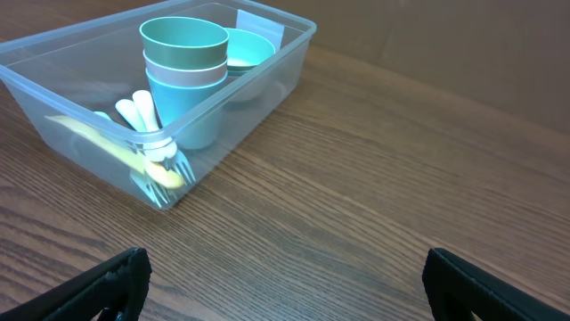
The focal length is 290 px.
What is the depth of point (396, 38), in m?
0.535
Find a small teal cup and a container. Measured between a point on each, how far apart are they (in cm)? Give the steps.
Small teal cup: pixel (176, 99), depth ≈ 26.3 cm
Container: pixel (72, 67), depth ≈ 29.4 cm
Offset in the image plane ≈ 12.6 cm
Depth offset = 29.4 - 26.3 = 3.1 cm
Total distance = √(offset in the image plane² + depth offset²) = √(12.6² + 3.1²) = 13.0 cm
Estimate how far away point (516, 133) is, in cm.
46.9
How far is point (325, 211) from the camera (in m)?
0.294
